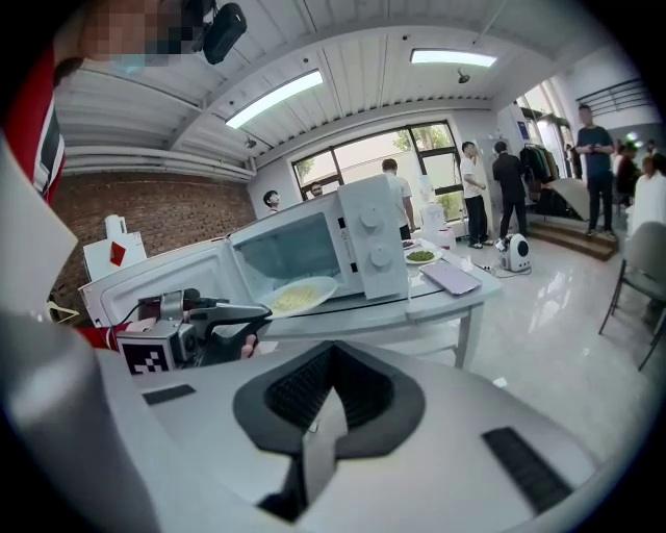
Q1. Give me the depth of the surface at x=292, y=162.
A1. 275 centimetres

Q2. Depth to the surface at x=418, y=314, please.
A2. 25 centimetres

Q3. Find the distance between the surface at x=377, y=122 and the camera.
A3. 215 centimetres

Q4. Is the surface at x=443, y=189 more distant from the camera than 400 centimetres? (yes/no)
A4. no

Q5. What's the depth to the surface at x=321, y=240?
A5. 54 centimetres

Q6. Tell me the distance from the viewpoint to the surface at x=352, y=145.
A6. 253 centimetres

